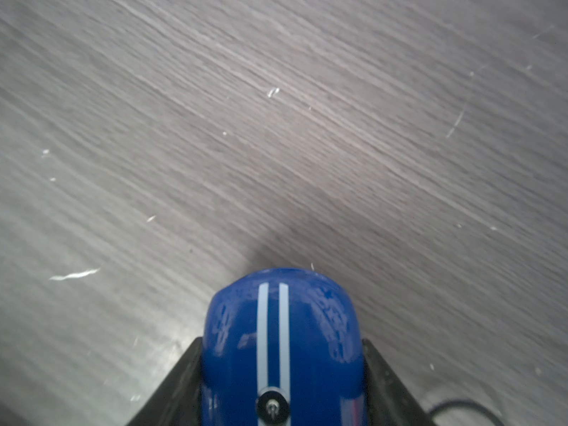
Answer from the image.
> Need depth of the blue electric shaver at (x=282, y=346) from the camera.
2.6 in
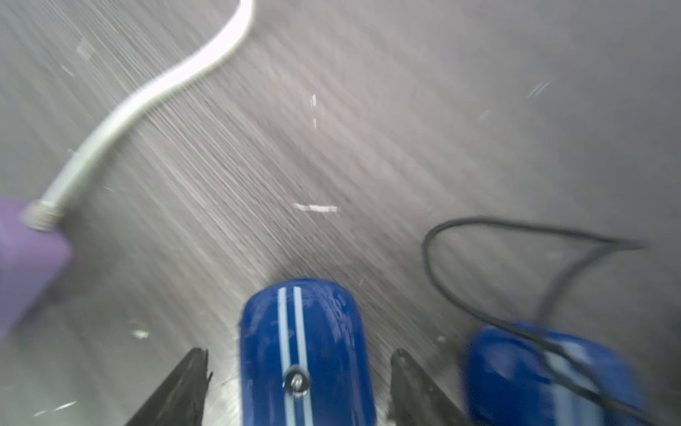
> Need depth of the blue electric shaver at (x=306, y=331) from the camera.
4.4 in
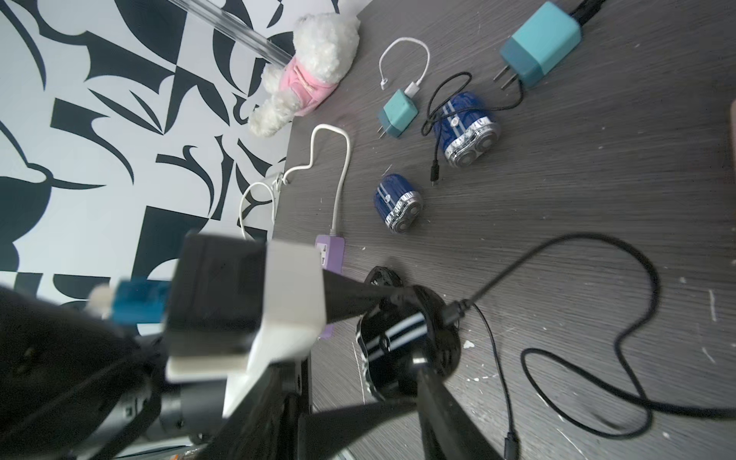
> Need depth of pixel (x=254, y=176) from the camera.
29.9 in
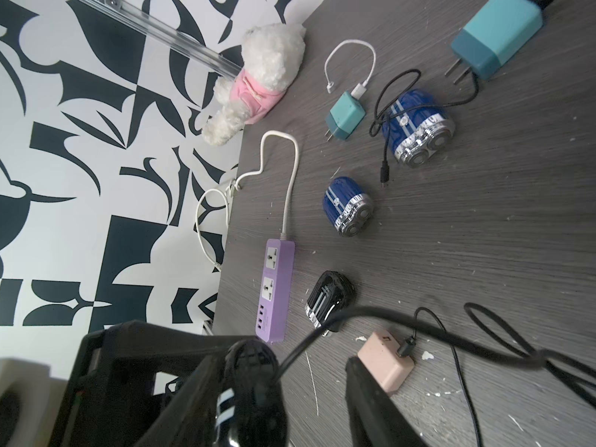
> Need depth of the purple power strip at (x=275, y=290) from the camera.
16.3 in
